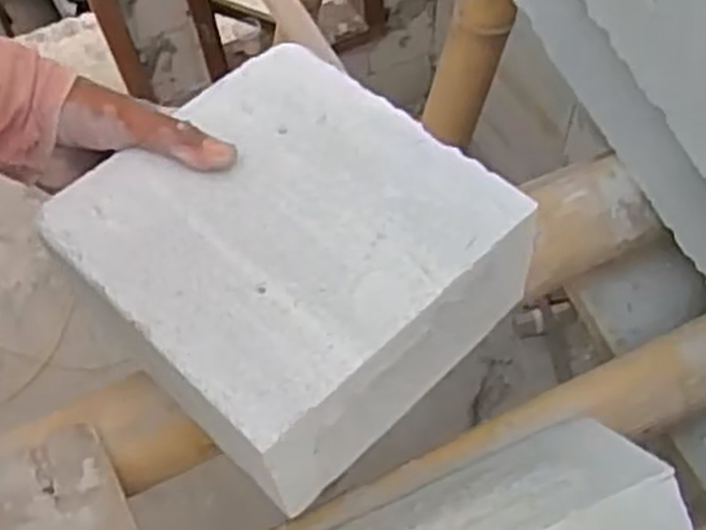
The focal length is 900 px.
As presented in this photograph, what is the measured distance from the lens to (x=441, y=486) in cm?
50.5

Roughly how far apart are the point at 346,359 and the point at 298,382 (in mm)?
26

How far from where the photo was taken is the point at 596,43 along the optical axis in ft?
2.033

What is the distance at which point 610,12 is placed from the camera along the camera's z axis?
521mm

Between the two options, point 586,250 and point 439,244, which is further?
point 586,250

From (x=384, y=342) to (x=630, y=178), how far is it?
0.839 feet

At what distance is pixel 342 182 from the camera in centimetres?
50.6

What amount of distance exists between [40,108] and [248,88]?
0.118 m

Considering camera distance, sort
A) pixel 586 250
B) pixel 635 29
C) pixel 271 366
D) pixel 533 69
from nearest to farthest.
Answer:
pixel 271 366
pixel 635 29
pixel 586 250
pixel 533 69

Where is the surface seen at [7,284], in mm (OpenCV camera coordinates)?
(-919, 52, 2422)

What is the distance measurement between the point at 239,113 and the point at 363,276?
136 millimetres

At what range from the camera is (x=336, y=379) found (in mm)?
437

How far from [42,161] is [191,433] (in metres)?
0.184

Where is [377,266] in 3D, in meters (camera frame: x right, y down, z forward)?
(0.013, 0.001, 0.470)

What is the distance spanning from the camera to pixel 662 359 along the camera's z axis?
558mm

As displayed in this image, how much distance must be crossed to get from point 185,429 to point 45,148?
18.5cm

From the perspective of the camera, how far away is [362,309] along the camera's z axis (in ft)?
1.501

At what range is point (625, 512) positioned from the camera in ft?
1.437

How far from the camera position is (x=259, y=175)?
0.511 m

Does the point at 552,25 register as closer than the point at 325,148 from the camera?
No

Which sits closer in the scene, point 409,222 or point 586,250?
point 409,222

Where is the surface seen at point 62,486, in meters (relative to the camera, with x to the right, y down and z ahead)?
(-0.169, 0.129, 0.525)

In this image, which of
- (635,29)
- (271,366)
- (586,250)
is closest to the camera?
(271,366)
